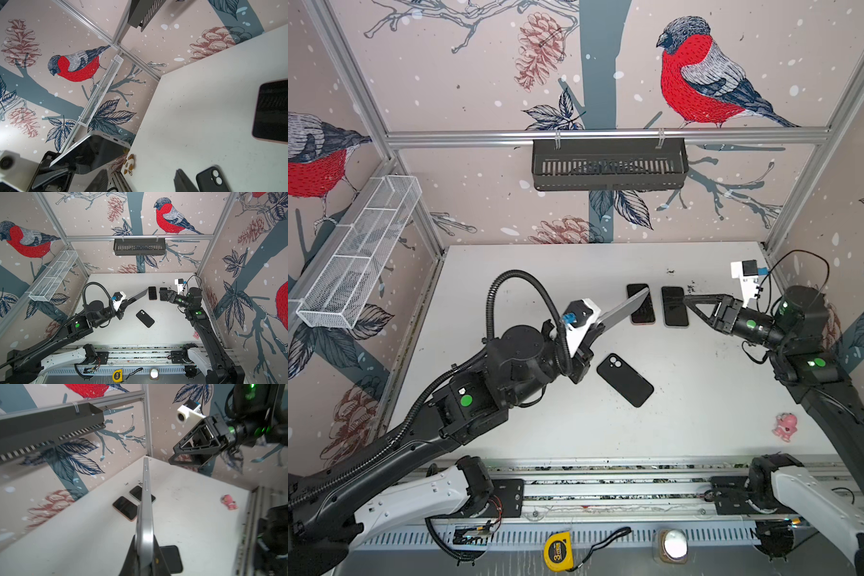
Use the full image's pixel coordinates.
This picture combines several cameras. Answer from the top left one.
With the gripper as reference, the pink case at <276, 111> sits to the right.
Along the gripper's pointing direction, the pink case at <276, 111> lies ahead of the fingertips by 0.180m.
